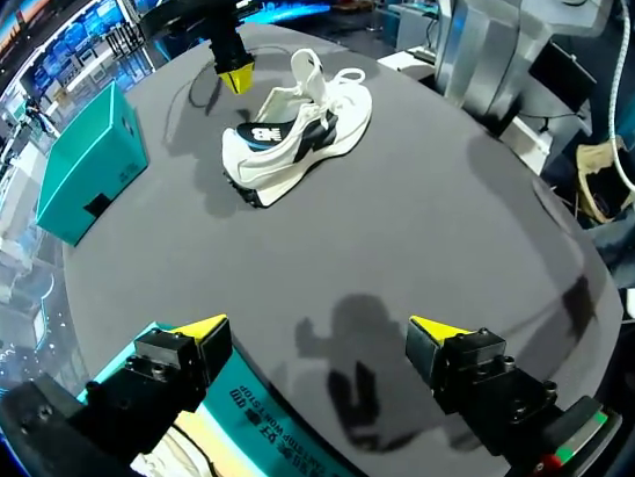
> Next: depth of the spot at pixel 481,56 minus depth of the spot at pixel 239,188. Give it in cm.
10.5cm.
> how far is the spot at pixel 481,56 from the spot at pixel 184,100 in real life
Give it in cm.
I get 85.5cm.
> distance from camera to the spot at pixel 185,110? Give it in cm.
About 49.4cm from the camera.
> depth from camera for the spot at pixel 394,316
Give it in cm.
The spot at pixel 394,316 sits about 29.0cm away.
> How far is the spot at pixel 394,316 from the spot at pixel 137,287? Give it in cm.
roughly 41.1cm
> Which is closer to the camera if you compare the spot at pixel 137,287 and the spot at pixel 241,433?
The spot at pixel 241,433 is in front.
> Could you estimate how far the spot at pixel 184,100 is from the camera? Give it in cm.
Maybe 51.6cm.
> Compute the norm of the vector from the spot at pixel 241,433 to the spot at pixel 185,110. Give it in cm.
They're about 65.0cm apart.
